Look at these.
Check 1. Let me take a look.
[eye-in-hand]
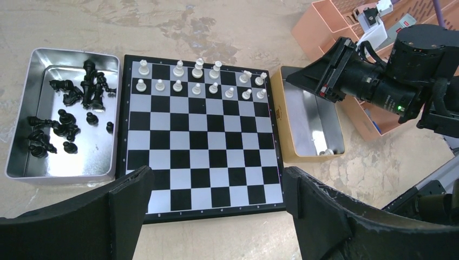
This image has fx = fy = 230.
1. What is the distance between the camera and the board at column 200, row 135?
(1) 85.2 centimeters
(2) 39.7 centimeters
(2) 39.7 centimeters
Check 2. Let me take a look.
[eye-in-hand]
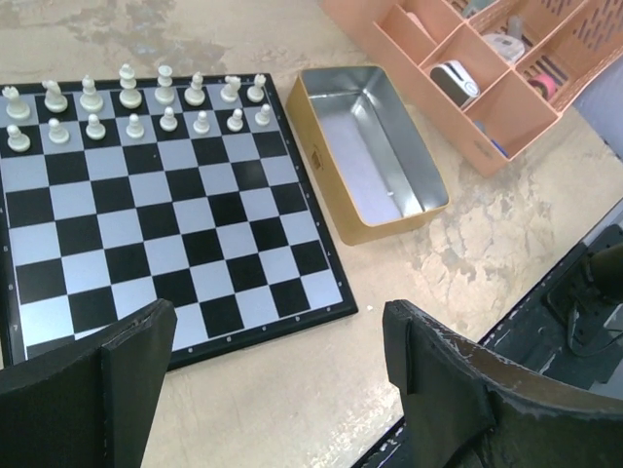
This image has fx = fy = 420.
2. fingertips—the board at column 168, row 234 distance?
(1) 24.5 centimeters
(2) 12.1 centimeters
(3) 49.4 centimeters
(1) 24.5 centimeters
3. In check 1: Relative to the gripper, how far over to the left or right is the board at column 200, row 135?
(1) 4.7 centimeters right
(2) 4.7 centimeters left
(2) 4.7 centimeters left
